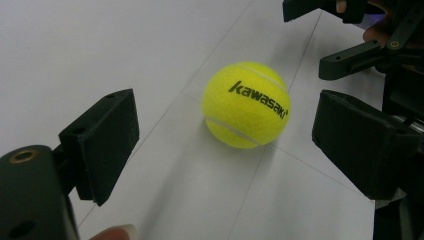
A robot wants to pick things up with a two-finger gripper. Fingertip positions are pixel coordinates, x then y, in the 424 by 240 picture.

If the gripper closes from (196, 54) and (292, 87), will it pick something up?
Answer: No

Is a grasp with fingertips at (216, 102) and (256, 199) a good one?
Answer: No

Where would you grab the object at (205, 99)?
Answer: [[195, 80], [291, 142]]

